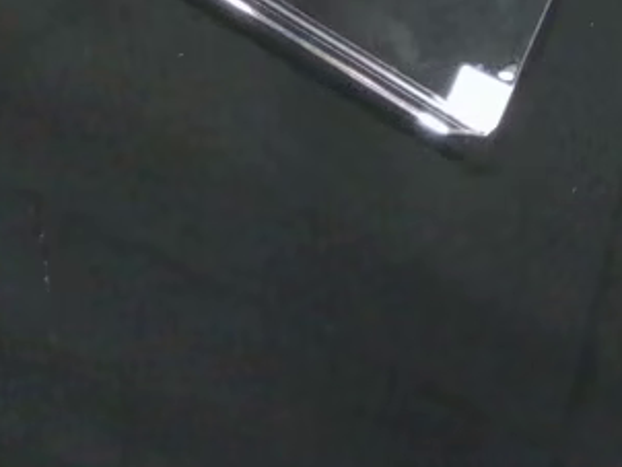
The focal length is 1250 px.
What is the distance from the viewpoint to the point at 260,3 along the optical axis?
1.336 ft

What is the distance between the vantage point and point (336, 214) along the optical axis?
1.268 feet

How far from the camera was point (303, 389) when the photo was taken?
1.186 ft

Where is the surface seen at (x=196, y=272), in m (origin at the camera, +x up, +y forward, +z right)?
(-0.011, 0.365, -0.032)

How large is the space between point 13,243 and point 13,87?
0.158ft

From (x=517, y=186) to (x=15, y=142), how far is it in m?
0.159

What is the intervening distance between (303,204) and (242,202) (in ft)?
0.063

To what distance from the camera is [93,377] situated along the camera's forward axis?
345 millimetres

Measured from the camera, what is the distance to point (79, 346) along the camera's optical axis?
0.347m

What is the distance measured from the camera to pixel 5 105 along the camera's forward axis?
0.366m

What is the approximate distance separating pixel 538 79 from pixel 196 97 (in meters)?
0.124

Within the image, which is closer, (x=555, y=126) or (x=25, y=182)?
(x=25, y=182)

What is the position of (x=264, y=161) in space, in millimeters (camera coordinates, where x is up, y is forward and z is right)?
(22, 386, -14)

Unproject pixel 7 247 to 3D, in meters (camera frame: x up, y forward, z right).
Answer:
(-0.004, 0.351, -0.082)

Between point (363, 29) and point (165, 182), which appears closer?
point (165, 182)

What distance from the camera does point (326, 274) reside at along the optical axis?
0.378 m

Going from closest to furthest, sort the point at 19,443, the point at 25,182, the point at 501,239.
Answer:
the point at 19,443
the point at 25,182
the point at 501,239

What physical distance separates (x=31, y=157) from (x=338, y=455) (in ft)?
0.395

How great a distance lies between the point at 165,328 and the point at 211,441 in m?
0.034

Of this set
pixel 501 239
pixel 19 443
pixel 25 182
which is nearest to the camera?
pixel 19 443

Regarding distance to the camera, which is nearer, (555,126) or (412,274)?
(412,274)

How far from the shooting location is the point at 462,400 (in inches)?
14.81

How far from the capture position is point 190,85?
0.388 meters
